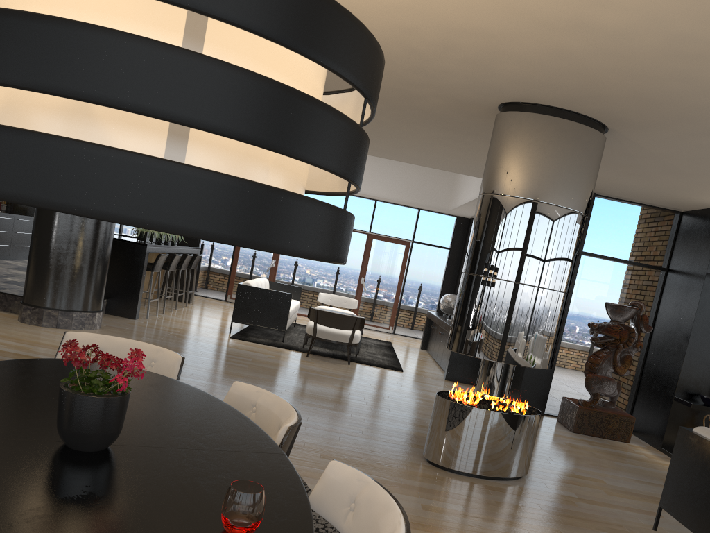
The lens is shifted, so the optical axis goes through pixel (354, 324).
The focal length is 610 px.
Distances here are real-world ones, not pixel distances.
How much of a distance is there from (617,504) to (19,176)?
491cm

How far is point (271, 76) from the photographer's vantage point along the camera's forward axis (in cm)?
66

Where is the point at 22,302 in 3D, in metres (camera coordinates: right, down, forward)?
(-3.73, -0.25, 6.88)

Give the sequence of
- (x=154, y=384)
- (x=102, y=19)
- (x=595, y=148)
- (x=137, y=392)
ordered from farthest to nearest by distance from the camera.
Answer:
1. (x=595, y=148)
2. (x=154, y=384)
3. (x=137, y=392)
4. (x=102, y=19)

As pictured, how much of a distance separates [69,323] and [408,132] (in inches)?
171

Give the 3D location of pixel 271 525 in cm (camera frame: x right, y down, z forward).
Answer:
(-20, 48, 146)

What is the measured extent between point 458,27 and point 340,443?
301cm

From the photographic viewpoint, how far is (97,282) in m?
7.21

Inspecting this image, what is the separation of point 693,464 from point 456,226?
9.51 metres

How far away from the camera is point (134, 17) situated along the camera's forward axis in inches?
23.2

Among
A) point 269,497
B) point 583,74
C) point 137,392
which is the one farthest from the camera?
point 583,74

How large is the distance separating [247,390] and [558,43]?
2.40 meters

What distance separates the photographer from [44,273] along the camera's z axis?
6817mm

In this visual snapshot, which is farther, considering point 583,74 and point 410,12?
point 583,74

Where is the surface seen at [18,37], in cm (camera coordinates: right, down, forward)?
(-29, -25, 52)

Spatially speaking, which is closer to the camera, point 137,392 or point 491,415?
point 137,392

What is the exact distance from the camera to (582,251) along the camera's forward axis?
7.29 meters

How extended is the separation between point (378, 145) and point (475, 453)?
3888mm

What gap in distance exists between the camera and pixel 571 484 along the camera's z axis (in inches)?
194

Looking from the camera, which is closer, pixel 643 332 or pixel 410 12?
pixel 410 12

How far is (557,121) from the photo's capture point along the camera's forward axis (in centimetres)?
429

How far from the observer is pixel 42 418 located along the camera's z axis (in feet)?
6.11

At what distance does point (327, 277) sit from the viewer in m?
15.0
